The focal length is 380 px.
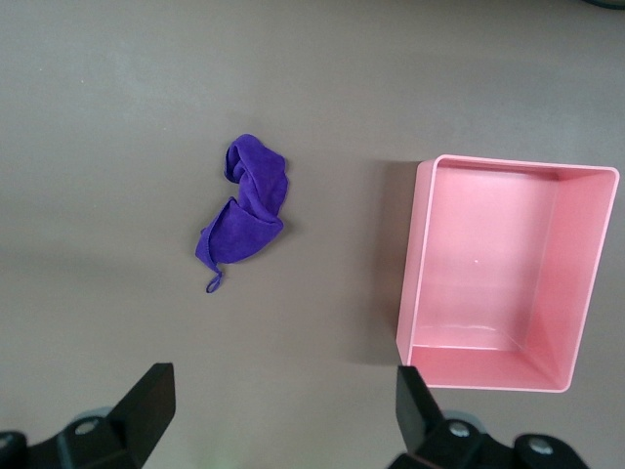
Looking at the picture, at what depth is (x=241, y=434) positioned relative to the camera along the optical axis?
657 millimetres

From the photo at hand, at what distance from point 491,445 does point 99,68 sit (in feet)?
2.052

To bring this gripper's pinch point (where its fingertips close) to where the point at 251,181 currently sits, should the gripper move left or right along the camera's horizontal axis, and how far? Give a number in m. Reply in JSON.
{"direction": "left", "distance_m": 0.075}

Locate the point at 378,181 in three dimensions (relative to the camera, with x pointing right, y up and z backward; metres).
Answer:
(0.096, 0.083, -0.571)

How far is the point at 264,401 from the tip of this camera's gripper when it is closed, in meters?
0.535

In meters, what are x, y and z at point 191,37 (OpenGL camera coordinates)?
(-0.171, 0.277, -0.523)

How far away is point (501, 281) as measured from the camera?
0.607 m

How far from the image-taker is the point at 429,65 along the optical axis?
1.766ft

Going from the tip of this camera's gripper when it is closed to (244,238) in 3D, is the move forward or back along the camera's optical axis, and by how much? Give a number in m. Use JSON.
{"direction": "forward", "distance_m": 0.374}

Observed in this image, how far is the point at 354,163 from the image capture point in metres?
0.565

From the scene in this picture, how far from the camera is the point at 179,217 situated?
1.888 feet

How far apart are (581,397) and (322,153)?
2.028 feet

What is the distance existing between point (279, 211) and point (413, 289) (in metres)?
0.228

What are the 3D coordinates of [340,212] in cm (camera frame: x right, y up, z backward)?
(3.9, 3.6, -58.0)

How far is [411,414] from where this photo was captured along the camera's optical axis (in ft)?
0.410

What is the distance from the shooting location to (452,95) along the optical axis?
54.7 centimetres

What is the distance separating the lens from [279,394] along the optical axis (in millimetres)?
642

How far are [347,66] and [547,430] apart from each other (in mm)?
709

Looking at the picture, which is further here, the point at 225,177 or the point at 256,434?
the point at 256,434

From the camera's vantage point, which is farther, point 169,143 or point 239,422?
point 239,422

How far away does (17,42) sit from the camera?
0.519 metres

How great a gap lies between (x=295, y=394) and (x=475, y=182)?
1.486 ft

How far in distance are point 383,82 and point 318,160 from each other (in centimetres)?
14.4

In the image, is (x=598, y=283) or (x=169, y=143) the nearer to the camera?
(x=169, y=143)

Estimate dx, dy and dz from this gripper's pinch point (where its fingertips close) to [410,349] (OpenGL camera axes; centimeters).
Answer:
(14.5, -9.9, -36.5)
